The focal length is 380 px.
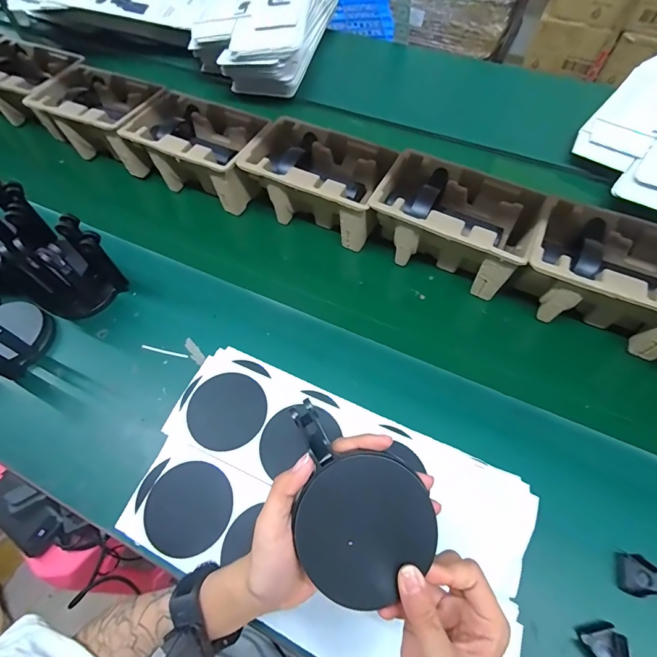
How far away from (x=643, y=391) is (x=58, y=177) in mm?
1131

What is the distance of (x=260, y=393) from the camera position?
463 millimetres

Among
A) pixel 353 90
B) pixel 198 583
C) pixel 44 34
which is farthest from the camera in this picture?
pixel 44 34

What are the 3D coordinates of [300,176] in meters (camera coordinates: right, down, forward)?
(-0.042, -0.224, 0.558)

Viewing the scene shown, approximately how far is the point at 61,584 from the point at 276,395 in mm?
546

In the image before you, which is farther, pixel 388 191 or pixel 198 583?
pixel 388 191

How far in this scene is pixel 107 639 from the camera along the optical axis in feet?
1.060

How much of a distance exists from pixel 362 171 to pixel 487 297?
0.901 feet

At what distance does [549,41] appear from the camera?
4.535ft

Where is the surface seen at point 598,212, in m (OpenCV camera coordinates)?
(0.365, -0.158, 0.511)

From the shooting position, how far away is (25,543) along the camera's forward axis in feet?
2.047

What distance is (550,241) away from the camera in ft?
1.725

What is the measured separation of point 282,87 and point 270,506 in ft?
2.908

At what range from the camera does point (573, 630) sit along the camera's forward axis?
367 mm

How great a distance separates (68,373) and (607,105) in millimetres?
1097

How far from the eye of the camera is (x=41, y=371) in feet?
1.721

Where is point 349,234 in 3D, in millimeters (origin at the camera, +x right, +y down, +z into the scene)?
(34, -150, 601)

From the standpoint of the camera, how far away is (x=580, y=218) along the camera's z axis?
51.2cm

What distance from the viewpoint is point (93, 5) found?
37.20 inches

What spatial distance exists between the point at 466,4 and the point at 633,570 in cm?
186.3

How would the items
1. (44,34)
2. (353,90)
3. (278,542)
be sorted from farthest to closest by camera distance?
(44,34), (353,90), (278,542)

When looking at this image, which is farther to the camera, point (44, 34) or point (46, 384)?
point (44, 34)

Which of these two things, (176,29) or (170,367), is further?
(176,29)
